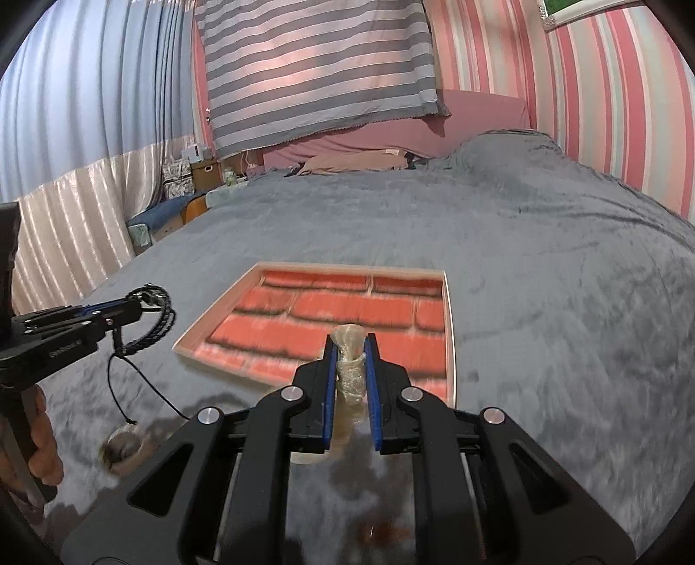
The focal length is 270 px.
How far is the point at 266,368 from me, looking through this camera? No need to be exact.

30 centimeters

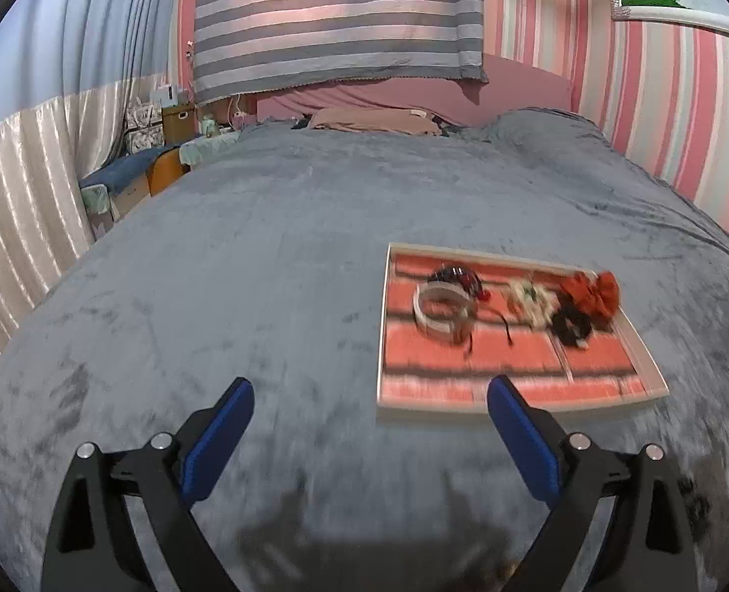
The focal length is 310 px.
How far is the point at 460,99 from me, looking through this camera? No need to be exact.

145 centimeters

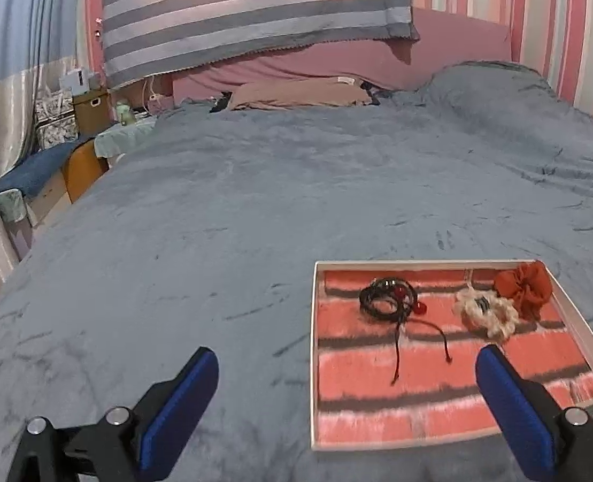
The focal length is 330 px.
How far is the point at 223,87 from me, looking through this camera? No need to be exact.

162 centimeters

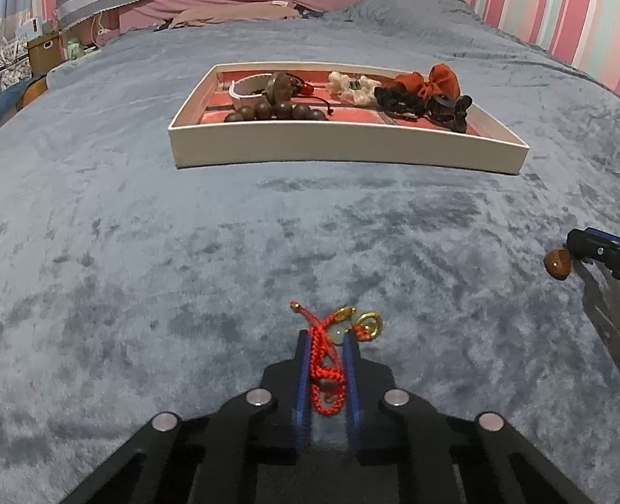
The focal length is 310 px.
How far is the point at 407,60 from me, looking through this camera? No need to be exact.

61 centimeters

